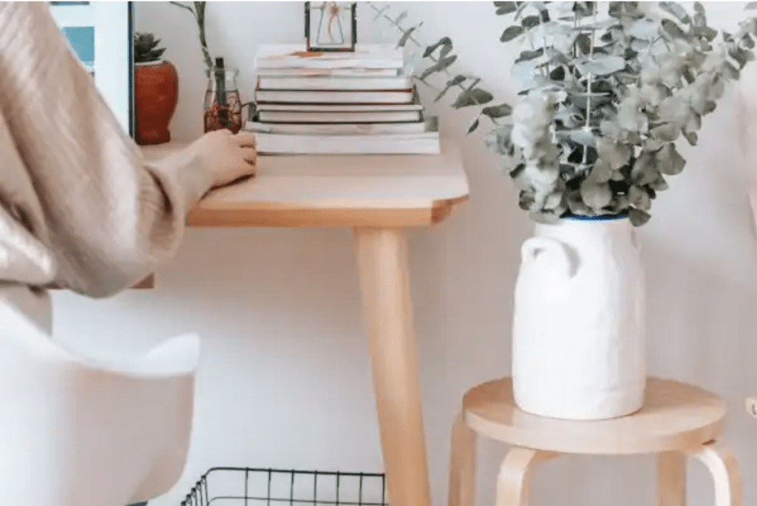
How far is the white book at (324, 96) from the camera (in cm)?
332.2
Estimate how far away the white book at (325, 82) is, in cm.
331.9
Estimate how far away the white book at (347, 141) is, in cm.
333.1
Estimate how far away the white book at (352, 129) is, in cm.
333.4
